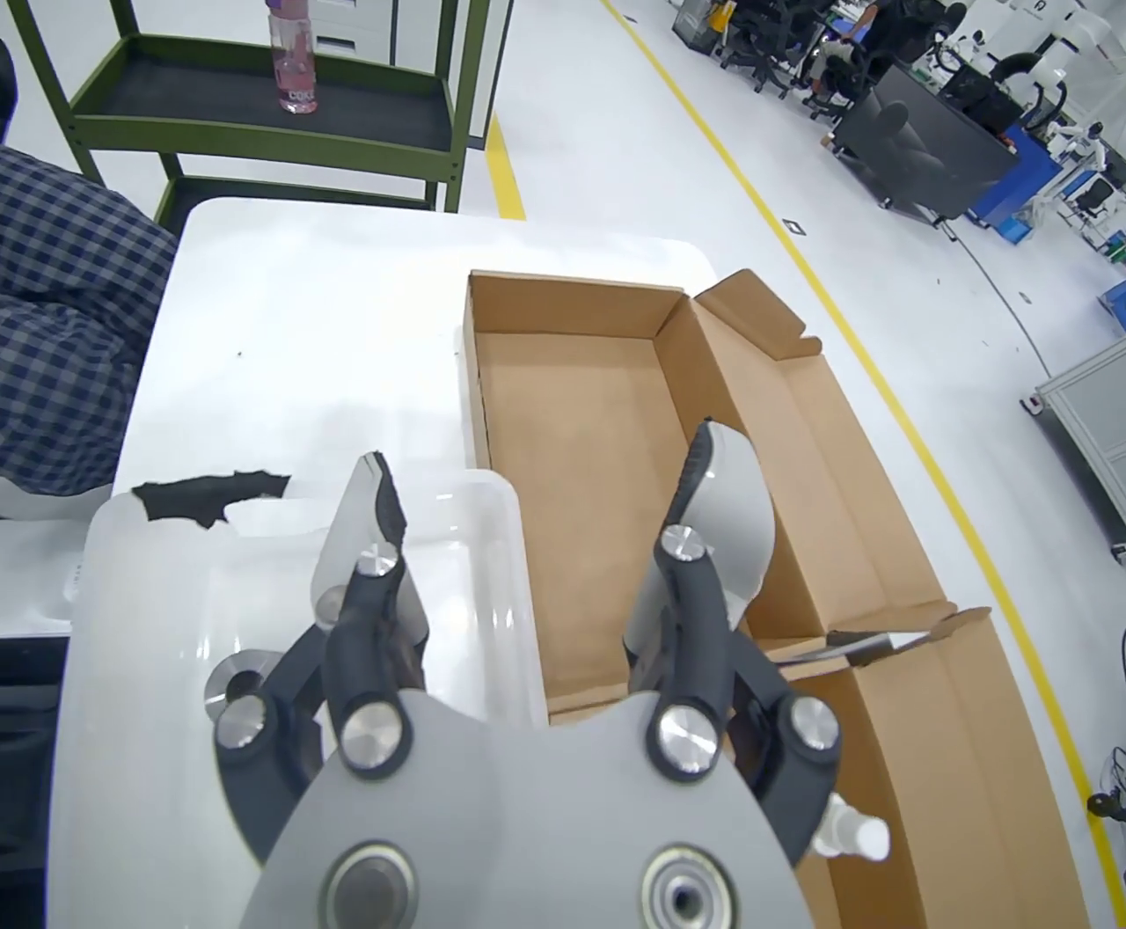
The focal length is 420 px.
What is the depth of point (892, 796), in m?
0.23
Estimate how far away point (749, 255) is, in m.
1.81
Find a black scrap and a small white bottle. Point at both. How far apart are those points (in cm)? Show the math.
Black scrap: pixel (213, 498), depth: about 19.9 cm
Small white bottle: pixel (849, 835), depth: about 15.9 cm
Offset across the image: about 32.1 cm
Depth offset = 19.9 - 15.9 = 4.0 cm
Straight-line distance = sqrt(offset across the image^2 + depth offset^2) = sqrt(32.1^2 + 4.0^2) = 32.3 cm
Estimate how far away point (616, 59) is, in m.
2.58
